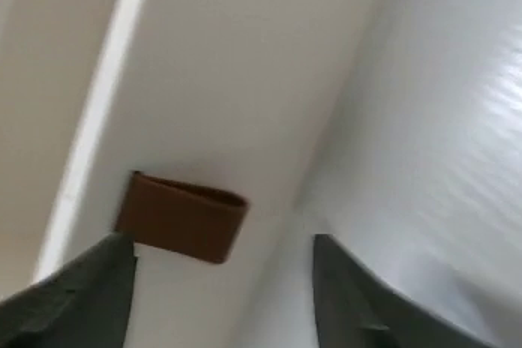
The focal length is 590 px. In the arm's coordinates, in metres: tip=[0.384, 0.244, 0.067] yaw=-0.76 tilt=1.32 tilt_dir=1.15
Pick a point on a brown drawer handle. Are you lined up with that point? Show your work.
Brown drawer handle: at (192, 219)
Spot straight below the gripper: (350, 260)
Error right in the image: about -0.024 m
Error up in the image: about 0.011 m
Image right, in the arm's axes = (cos(yaw), sin(yaw)) = (cos(-0.76), sin(-0.76)) = (0.725, -0.689)
Image up, in the arm's axes = (-sin(yaw), cos(yaw)) = (0.689, 0.725)
Move = error right * image right + error up * image up = -0.024 * (0.725, -0.689) + 0.011 * (0.689, 0.725) = (-0.010, 0.025) m
New position = tip + move = (0.384, 0.244) + (-0.010, 0.025) = (0.374, 0.269) m
Length of the move = sqrt((-0.010)^2 + 0.025^2) = 0.027 m
Lined up (within 0.02 m)? 0.027 >= 0.02, so no
